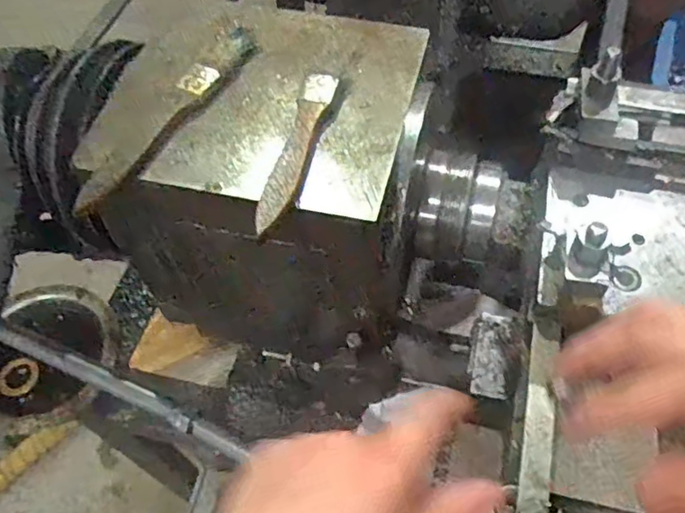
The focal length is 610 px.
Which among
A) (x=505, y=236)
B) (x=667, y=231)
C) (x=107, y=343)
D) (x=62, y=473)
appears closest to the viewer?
(x=667, y=231)

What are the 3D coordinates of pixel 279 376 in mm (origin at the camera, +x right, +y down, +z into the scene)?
(-59, 113, 584)

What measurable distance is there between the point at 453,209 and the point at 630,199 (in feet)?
0.491

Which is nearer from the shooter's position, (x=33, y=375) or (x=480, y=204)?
(x=480, y=204)

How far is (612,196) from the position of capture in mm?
437

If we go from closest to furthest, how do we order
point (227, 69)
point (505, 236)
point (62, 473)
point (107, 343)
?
1. point (227, 69)
2. point (505, 236)
3. point (107, 343)
4. point (62, 473)

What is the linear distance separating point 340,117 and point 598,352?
0.635 feet

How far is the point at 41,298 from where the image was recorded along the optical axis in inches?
23.02

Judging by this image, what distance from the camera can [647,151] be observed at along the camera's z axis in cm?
42.2

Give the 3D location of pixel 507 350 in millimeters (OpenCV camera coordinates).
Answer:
(119, 68, 436)

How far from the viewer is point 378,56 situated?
14.85 inches

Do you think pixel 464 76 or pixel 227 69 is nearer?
pixel 227 69

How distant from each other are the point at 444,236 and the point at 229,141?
14.1 cm

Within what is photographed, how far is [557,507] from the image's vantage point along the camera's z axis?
0.374 meters

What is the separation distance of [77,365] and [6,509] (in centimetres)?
98.1

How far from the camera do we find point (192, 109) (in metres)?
0.356

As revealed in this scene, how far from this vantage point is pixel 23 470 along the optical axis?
1261 millimetres

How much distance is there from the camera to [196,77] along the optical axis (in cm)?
36.3

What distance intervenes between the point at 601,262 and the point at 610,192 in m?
0.105

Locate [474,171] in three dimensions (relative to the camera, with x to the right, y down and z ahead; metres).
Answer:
(0.084, -0.054, 0.382)

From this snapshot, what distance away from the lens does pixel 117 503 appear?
127.0 cm

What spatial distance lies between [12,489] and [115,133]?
1159 mm

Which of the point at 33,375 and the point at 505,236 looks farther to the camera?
the point at 33,375
